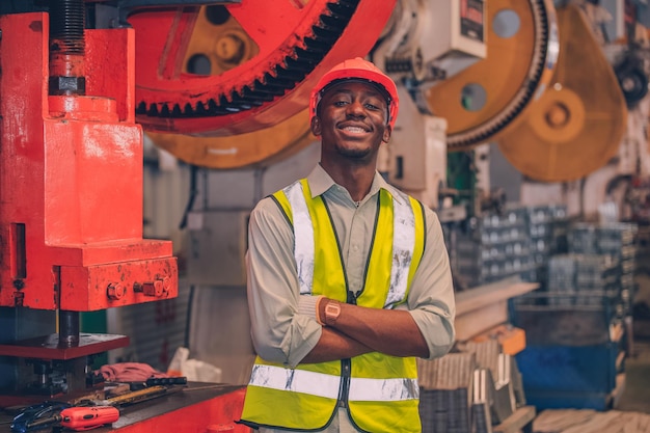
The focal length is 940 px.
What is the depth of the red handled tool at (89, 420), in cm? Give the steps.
Opposite edges: (60, 419), (119, 417)
True span across the view ~ 14.2 cm
Span in pixels = sqrt((119 - 60)**2 + (419 - 417)**2) = 59 px
Depth = focal length * true span / span in pixels = 940 * 14.2 / 59 = 226.2 cm
